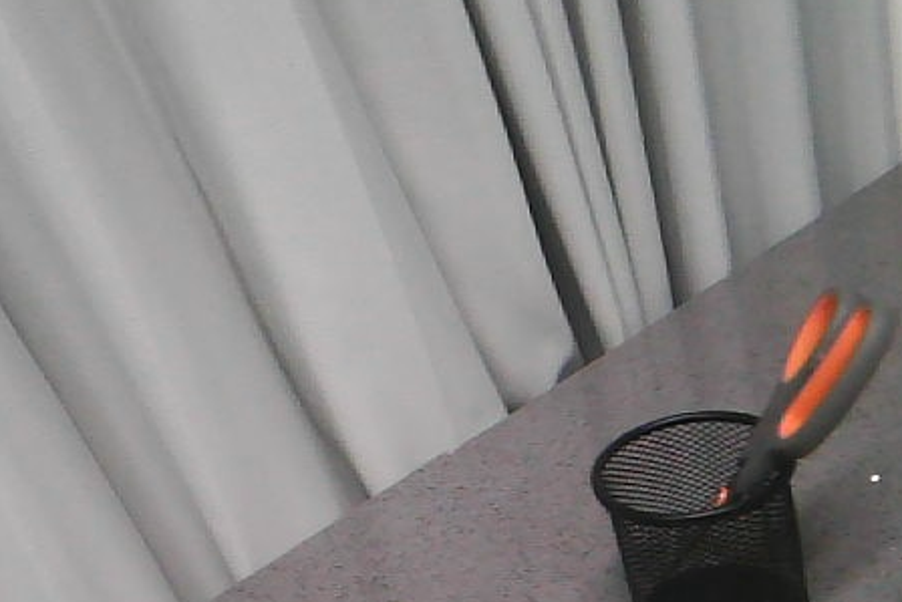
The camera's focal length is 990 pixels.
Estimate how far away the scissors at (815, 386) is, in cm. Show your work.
Physical span ≈ 8.5 cm
Opposite edges: (761, 485), (864, 300)
Apparent span = √((864 - 761)² + (485 - 300)²) = 212 px
Distance = focal length × physical span / apparent span = 990 × 8.5 / 212 = 39.7 cm
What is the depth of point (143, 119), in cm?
57.2
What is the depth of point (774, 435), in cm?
41.8
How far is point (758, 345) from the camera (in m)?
0.711
